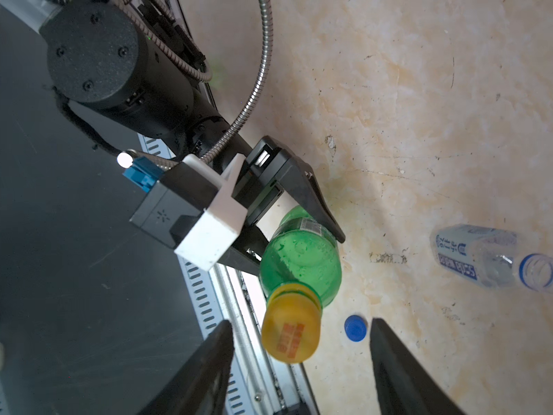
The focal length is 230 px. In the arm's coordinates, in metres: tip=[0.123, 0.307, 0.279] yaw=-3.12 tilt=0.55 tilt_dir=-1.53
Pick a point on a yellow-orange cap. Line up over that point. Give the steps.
Yellow-orange cap: pixel (291, 332)
Where the gripper would land: (304, 316)
Gap right in the picture ≈ -0.006 m
Gap up in the picture ≈ -0.007 m
Picture right, in the arm's axes = (cos(yaw), sin(yaw)) = (cos(-3.12), sin(-3.12)) = (-1.000, -0.022)
Picture up, in the arm's axes = (-sin(yaw), cos(yaw)) = (0.022, -1.000)
Move = gap right × picture right + gap up × picture up = -0.006 × (-1.000, -0.022) + (-0.007) × (0.022, -1.000) = (0.006, 0.007) m
Goal = tip + move = (0.123, 0.307) + (0.006, 0.007) = (0.129, 0.314) m
Length of the move = √(0.006² + 0.007²) = 0.009 m
Lined up to begin with (within 0.02 m)? 0.009 < 0.02, so yes
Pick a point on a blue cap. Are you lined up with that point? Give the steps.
Blue cap: pixel (355, 328)
Where the gripper would land: (304, 316)
Gap right in the picture ≈ 0.074 m
Gap up in the picture ≈ -0.101 m
Picture right, in the arm's axes = (cos(yaw), sin(yaw)) = (cos(-3.12), sin(-3.12)) = (-1.000, -0.022)
Picture up, in the arm's axes = (-sin(yaw), cos(yaw)) = (0.022, -1.000)
Move = gap right × picture right + gap up × picture up = 0.074 × (-1.000, -0.022) + (-0.101) × (0.022, -1.000) = (-0.076, 0.099) m
Goal = tip + move = (0.123, 0.307) + (-0.076, 0.099) = (0.047, 0.406) m
Length of the move = √((-0.076)² + 0.099²) = 0.125 m
Lined up (within 0.02 m)? 0.125 ≥ 0.02, so no
